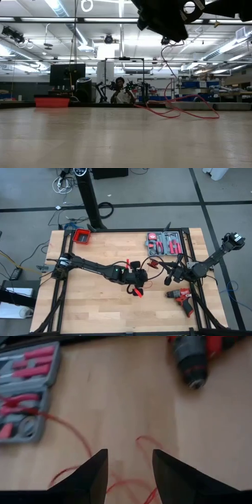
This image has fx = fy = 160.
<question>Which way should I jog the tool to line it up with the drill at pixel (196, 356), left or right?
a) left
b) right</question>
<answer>b)</answer>
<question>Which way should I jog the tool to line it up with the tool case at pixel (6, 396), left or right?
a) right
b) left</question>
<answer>b)</answer>
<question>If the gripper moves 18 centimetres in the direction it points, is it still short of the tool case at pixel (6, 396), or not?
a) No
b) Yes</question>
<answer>b)</answer>
